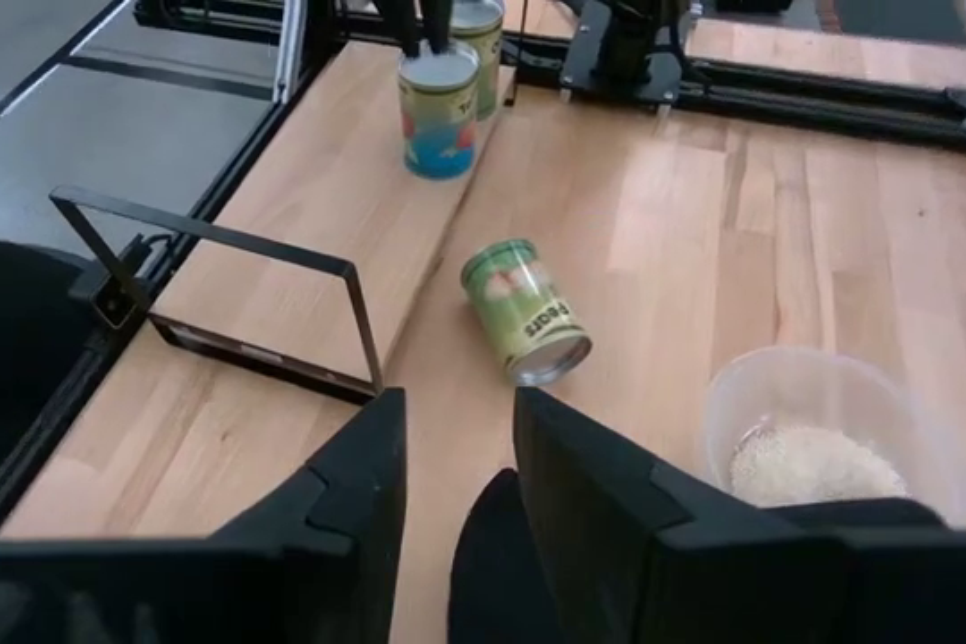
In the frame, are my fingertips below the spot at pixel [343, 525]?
No
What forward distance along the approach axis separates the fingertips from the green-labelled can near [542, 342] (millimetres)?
About 284mm
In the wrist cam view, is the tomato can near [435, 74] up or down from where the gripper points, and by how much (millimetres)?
78mm up
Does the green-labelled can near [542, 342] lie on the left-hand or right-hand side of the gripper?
Right
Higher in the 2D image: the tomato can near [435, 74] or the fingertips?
The tomato can near [435, 74]
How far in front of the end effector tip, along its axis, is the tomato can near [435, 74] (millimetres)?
About 399mm
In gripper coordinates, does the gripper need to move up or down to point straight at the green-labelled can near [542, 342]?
Down
